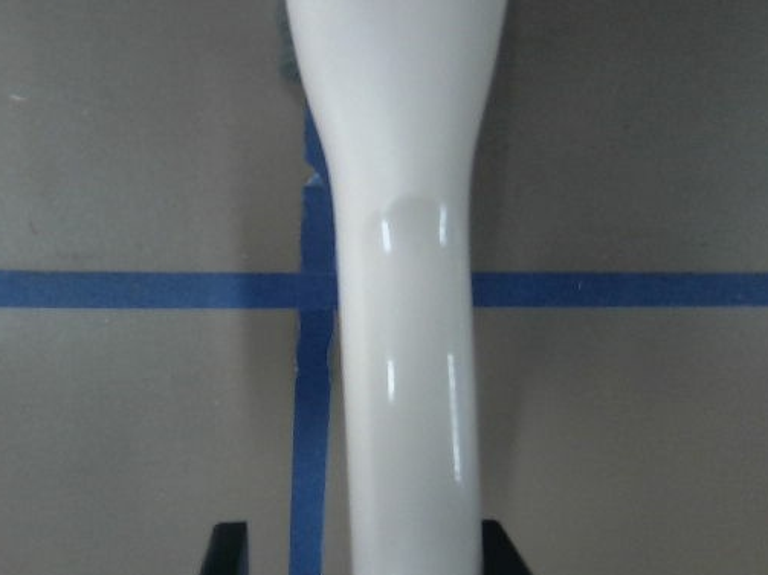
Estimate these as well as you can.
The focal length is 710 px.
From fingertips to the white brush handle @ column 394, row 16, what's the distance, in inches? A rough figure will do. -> 5 in
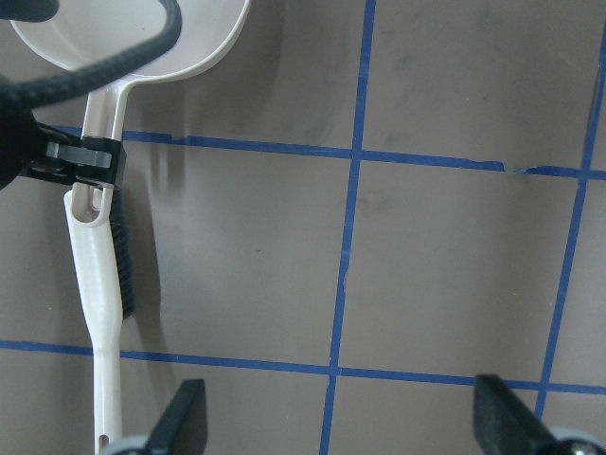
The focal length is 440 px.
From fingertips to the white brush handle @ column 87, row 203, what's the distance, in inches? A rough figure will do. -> 13 in
